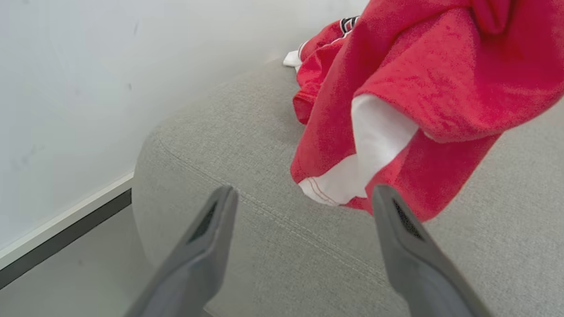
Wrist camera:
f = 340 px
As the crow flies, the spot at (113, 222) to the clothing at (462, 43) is 0.742 metres.
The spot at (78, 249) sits 0.655 metres from the camera.
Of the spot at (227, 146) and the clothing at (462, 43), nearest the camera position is the clothing at (462, 43).
